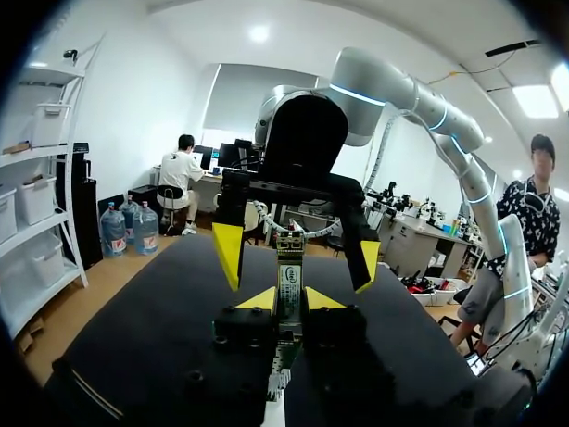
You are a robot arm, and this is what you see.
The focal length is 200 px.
[request] Is the module at x=291, y=278 nearer than 0.7 ft to the camera or not?
1. No
2. Yes
[reply] 2
[request] camera to the spot at x=446, y=214 distance pls
1. 12.6 ft
2. 21.3 ft
3. 7.5 ft
4. 35.9 ft
[reply] 3
[request] What's the depth to the spot at x=200, y=152?
1. 8.8 ft
2. 14.5 ft
[reply] 1
[request] Measure the module at x=291, y=278 to the spot at x=375, y=225, straight line.
1. 8.4 ft
2. 18.1 ft
3. 3.9 ft
4. 1.8 ft
[reply] 1
